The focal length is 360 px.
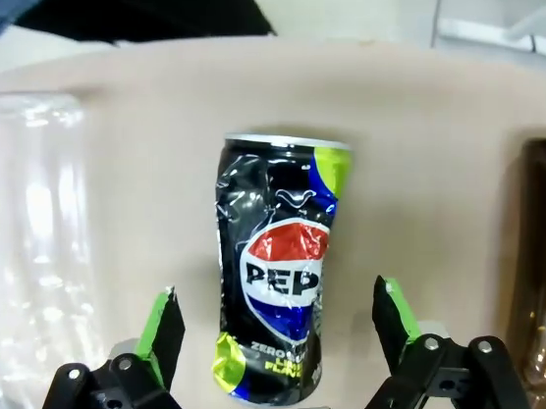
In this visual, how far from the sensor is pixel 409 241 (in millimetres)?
163

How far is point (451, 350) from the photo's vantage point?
9.3 cm

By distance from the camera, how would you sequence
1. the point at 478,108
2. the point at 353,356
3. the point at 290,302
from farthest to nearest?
the point at 353,356, the point at 478,108, the point at 290,302

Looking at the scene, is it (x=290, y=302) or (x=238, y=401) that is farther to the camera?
(x=238, y=401)

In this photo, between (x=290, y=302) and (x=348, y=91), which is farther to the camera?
(x=348, y=91)

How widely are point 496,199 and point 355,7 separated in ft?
2.282

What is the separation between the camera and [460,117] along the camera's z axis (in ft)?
0.494

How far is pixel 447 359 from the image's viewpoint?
0.090m

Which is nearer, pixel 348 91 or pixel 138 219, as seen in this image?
pixel 348 91

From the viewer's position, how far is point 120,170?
0.584 feet

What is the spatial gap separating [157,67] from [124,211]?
0.078 meters

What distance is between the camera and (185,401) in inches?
7.72

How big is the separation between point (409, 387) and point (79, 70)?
212 mm

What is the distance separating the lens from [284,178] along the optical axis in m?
0.120

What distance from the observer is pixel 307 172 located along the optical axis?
0.119 m

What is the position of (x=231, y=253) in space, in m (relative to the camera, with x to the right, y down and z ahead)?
(-0.015, 0.018, 0.131)

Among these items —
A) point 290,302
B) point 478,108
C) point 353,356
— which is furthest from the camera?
point 353,356

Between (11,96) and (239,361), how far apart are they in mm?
213

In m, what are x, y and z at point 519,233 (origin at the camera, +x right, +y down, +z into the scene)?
(0.127, 0.014, 0.153)

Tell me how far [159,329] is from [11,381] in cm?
24.8

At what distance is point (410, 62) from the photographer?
15.0cm

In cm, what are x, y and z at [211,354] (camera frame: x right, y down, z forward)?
(-3.4, 8.4, 18.7)

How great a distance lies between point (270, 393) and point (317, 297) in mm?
46
